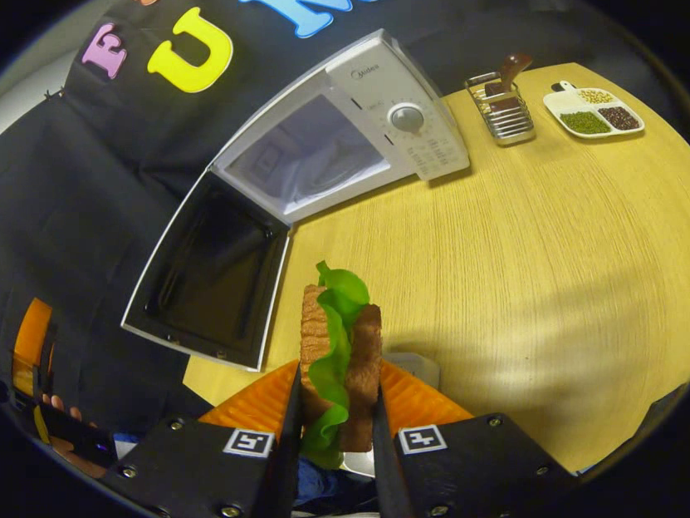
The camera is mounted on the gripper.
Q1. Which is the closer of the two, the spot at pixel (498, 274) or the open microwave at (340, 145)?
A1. The spot at pixel (498, 274)

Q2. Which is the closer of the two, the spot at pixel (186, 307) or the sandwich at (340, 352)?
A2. The sandwich at (340, 352)

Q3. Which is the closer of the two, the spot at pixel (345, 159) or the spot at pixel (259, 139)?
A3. The spot at pixel (259, 139)

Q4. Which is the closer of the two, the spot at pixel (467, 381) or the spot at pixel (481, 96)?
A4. The spot at pixel (467, 381)

